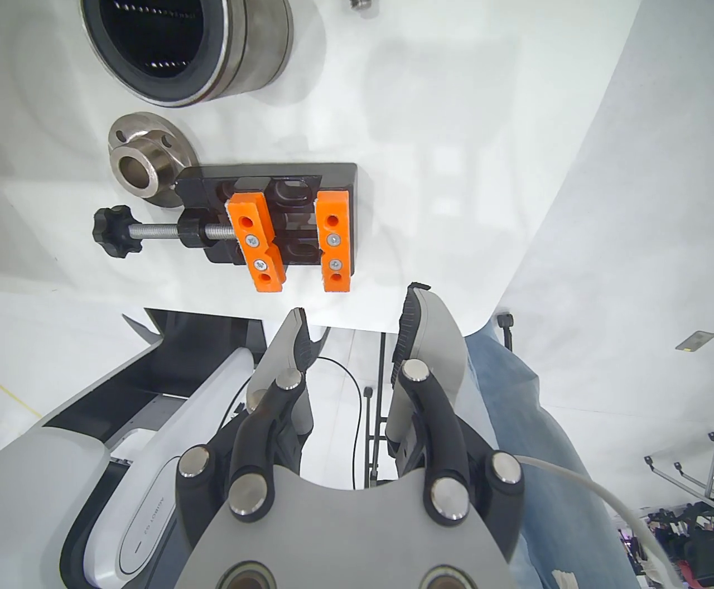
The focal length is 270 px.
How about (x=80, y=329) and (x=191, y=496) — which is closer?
(x=191, y=496)

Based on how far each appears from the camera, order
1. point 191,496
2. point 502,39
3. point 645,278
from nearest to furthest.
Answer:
point 191,496 < point 502,39 < point 645,278

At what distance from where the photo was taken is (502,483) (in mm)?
63

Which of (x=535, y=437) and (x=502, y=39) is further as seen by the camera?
(x=535, y=437)

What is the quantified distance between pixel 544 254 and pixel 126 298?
974 mm

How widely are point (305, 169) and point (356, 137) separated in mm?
34

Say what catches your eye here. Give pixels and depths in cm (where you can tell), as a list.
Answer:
- black-and-orange small vise [279,235]
- metal flange [142,162]: 14.5 cm
- black ringed cylinder [189,45]

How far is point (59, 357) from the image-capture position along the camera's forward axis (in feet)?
4.596

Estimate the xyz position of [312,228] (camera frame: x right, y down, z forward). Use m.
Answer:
(-0.025, -0.046, 0.174)

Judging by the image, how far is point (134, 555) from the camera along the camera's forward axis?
0.316 meters

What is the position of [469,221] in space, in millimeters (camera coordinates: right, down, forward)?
(79, -52, 173)

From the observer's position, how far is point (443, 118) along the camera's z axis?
0.136m

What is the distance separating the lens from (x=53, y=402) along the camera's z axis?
1.747 meters

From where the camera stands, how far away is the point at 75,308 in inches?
45.92

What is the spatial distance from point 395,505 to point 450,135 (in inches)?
6.48

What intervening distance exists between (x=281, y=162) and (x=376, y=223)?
0.234 ft

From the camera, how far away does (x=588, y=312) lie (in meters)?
0.891

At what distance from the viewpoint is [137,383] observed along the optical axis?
0.563 m
